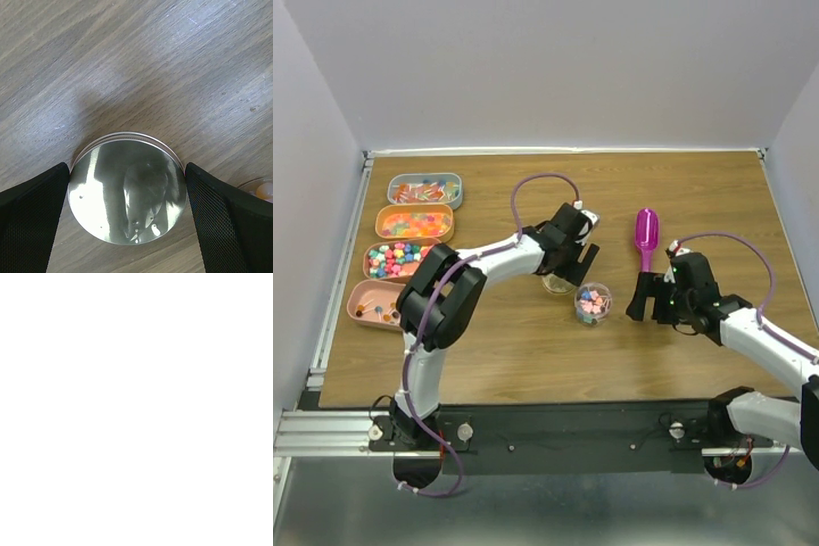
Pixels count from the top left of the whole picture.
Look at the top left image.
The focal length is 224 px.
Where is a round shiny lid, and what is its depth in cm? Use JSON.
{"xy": [127, 196], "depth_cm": 14.7}
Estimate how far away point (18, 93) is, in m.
0.145
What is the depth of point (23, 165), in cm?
15.9
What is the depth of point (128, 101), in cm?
14.5
